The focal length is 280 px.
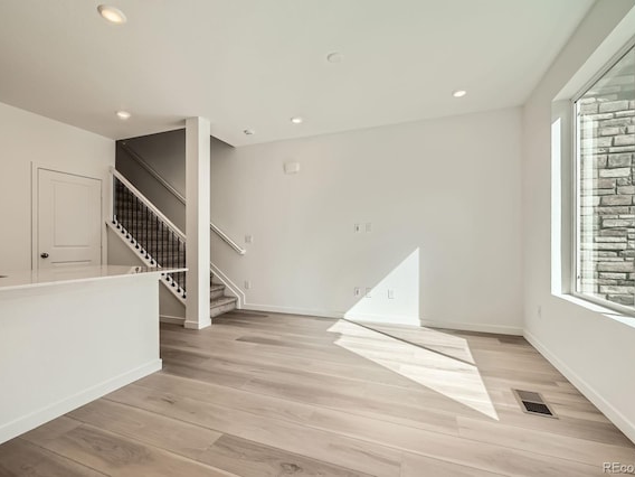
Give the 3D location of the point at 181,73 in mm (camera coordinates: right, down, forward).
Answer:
(-1289, -1564, 2627)

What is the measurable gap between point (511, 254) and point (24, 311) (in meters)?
4.55

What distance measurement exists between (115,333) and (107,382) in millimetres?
355

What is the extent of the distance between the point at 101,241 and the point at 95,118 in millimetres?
1856

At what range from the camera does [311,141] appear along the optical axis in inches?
171

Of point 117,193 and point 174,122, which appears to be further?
point 117,193

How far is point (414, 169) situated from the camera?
3.82 m

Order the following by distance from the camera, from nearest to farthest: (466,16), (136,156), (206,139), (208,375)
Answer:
(466,16) < (208,375) < (206,139) < (136,156)

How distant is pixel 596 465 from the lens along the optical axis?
1412mm

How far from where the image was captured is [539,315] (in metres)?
2.89

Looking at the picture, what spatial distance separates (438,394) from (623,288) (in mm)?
1447

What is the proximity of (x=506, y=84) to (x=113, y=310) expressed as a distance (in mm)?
4228

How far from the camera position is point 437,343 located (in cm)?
313

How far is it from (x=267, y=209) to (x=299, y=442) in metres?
3.53

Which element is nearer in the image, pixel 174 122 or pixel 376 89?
pixel 376 89

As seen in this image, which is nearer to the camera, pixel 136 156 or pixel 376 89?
pixel 376 89

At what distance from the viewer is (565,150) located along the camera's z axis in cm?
257

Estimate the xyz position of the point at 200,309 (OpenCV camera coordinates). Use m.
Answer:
(-1.55, 0.94, 3.66)

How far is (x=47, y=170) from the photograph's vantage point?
3708mm

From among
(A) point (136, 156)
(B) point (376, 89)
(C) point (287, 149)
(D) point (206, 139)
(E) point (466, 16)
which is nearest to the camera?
(E) point (466, 16)

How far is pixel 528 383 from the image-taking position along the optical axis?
222 centimetres

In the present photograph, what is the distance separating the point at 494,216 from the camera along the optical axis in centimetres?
348

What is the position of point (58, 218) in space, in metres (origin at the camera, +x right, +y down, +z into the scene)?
(-3.62, -0.27, 3.87)
